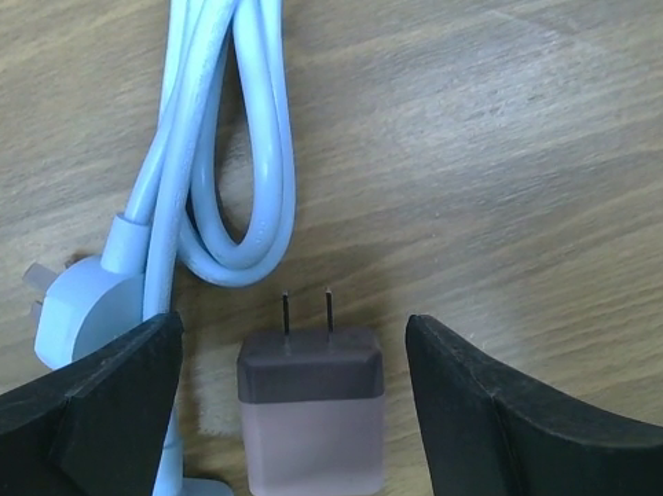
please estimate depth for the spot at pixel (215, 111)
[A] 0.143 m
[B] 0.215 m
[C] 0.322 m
A
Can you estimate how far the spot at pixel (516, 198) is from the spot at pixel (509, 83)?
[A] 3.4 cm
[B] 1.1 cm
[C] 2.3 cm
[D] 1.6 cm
A
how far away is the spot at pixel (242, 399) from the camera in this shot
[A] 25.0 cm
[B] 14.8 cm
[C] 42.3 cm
B
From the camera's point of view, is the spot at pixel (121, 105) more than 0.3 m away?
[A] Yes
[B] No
B
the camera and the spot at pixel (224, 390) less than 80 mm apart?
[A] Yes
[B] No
B
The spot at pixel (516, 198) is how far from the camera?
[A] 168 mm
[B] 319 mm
A
